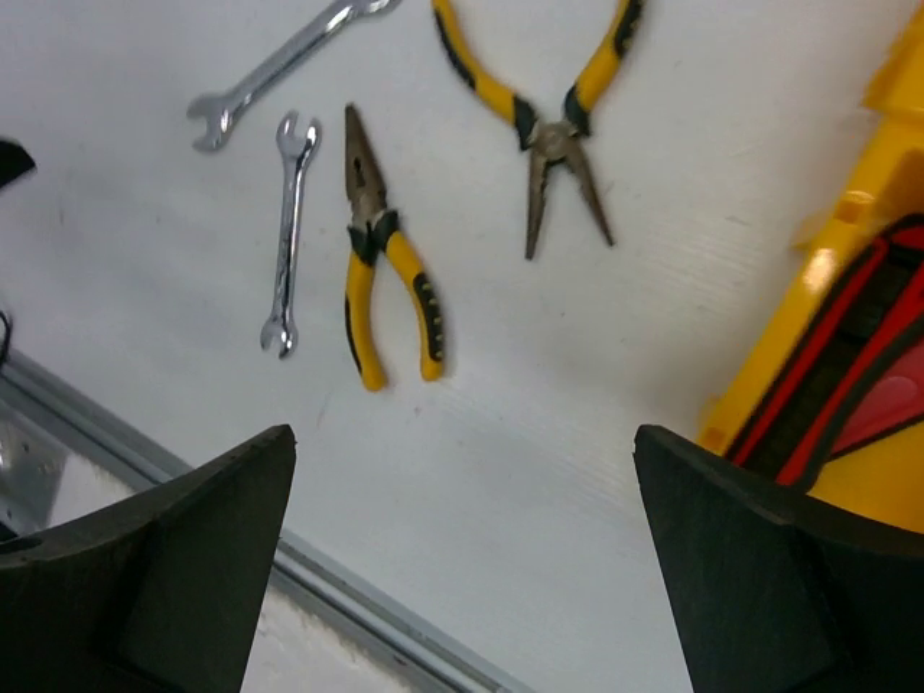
Tell me whether the jaws would still fall short of the small silver wrench located at <296, 147> once pushed 7 inches along their axis. Yes
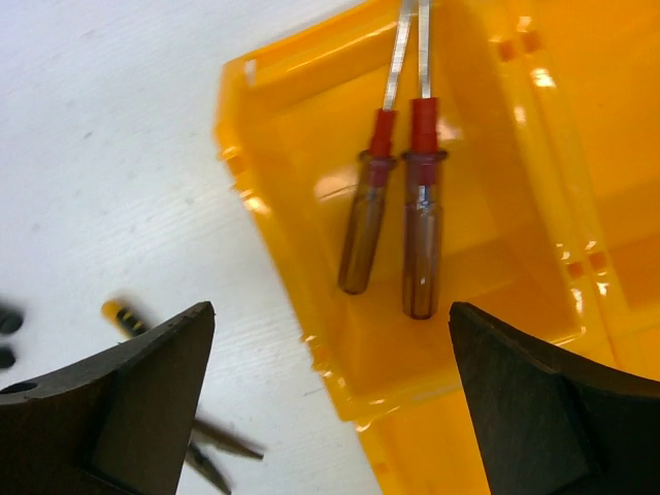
Tell me whether the jaws would still fall short of the screwdriver located at <367, 208> once pushed 4.5 inches along their axis. No
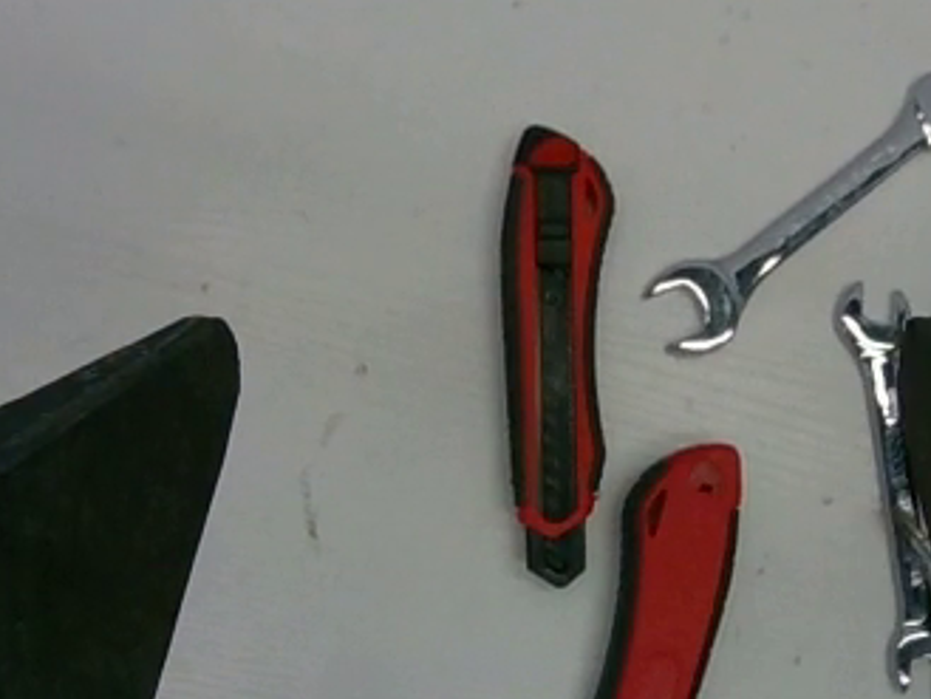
Tell me whether the jaws would still fall short of the long silver wrench located at <723, 284> once pushed 4.1 inches along their axis. Yes
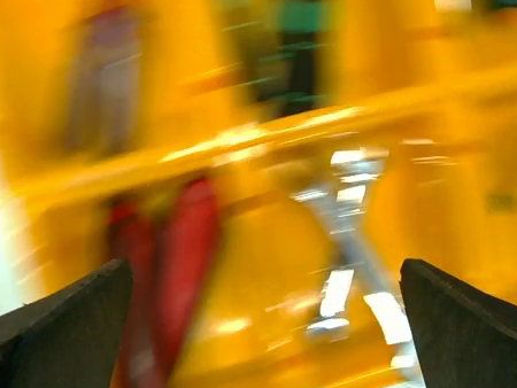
Tell me whether the jaws would still fall short of the yellow tray located at <464, 94> once pushed 7 inches along their axis. No
